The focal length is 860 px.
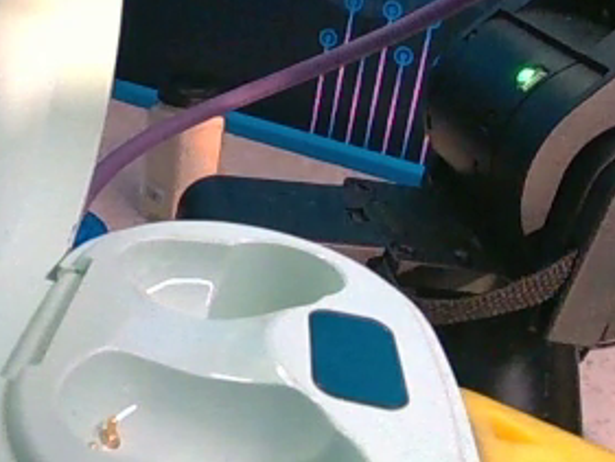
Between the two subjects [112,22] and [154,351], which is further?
[112,22]

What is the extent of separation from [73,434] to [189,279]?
32 mm

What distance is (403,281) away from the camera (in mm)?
217

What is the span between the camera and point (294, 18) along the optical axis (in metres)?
0.800

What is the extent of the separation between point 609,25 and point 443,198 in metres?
0.071

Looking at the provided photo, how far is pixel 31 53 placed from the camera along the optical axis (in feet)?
0.274

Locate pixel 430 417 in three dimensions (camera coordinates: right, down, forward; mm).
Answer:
(10, 15, 72)

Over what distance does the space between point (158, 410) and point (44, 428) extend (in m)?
0.012

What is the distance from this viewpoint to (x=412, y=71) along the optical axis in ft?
2.557

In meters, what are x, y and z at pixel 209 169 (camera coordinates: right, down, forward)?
(-0.070, -0.043, 0.595)

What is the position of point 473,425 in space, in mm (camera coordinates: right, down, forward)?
(14, 17, 79)

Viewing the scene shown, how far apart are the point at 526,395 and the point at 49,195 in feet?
0.574

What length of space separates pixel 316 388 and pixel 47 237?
0.036 m

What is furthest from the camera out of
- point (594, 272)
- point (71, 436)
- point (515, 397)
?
point (515, 397)

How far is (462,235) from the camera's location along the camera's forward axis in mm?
243

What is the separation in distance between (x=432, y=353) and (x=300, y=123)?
76.8 centimetres

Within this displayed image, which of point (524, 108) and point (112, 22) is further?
point (524, 108)

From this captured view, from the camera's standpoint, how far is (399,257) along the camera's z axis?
0.717 ft

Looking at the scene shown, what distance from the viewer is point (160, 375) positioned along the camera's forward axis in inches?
2.81

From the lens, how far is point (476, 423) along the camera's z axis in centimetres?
8.0

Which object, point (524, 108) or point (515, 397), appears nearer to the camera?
point (524, 108)

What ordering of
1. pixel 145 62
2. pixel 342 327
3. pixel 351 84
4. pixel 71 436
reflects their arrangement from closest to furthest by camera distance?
pixel 71 436 < pixel 342 327 < pixel 351 84 < pixel 145 62

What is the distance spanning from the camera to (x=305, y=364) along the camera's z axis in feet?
0.244
